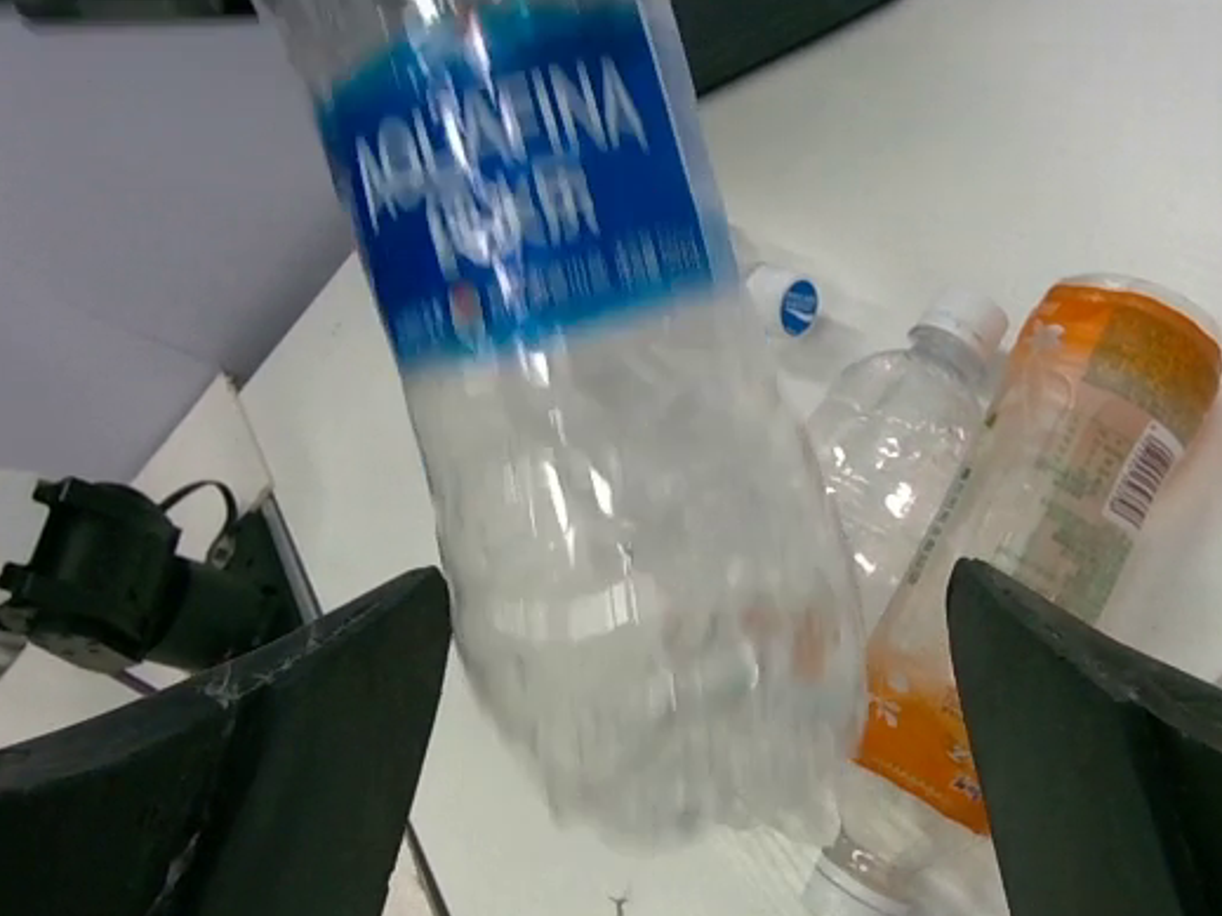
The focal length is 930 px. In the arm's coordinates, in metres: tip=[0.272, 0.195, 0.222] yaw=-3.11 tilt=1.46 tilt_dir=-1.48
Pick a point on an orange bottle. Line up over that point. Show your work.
Orange bottle: pixel (1081, 505)
Where the gripper would land: (1042, 816)
Error right in the picture ≈ 0.041 m
Error up in the picture ≈ 0.074 m
Picture right, in the arm's axes = (cos(yaw), sin(yaw)) = (cos(-3.11), sin(-3.11)) = (-1.000, -0.032)
Picture up, in the arm's axes = (-sin(yaw), cos(yaw)) = (0.032, -1.000)
Move = error right · picture right + error up · picture up = 0.041 · (-1.000, -0.032) + 0.074 · (0.032, -1.000) = (-0.039, -0.075) m
Target = tip + move = (0.272, 0.195) + (-0.039, -0.075) = (0.233, 0.120) m
Distance to move = √((-0.039)² + (-0.075)²) = 0.085 m
Lined up already (within 0.02 m)? 0.085 ≥ 0.02, so no
